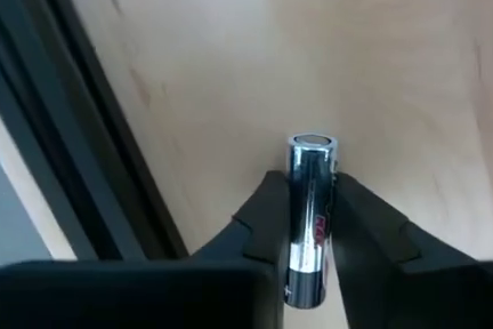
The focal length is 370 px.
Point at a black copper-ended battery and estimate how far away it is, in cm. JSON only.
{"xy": [314, 147], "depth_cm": 8.7}
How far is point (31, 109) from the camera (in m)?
0.095
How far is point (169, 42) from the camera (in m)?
0.091
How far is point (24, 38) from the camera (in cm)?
9.1
